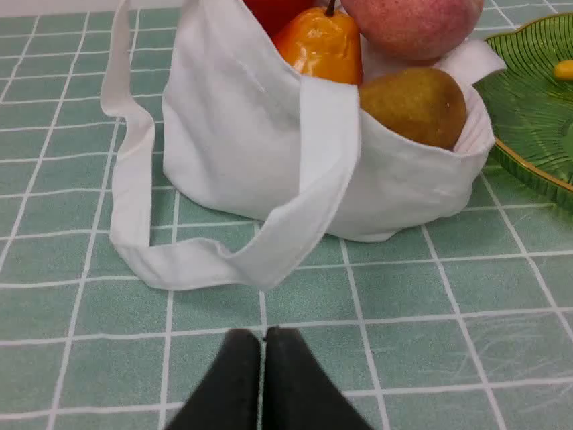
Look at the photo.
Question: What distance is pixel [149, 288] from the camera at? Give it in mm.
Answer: Approximately 314 mm.

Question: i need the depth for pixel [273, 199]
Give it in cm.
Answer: Approximately 32.4 cm.

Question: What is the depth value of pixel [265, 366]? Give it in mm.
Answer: Approximately 102 mm.

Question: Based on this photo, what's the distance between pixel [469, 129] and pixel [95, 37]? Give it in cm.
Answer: Approximately 35.1 cm.

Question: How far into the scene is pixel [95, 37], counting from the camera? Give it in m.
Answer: Approximately 0.531 m.

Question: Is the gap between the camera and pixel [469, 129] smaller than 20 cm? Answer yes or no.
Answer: No.

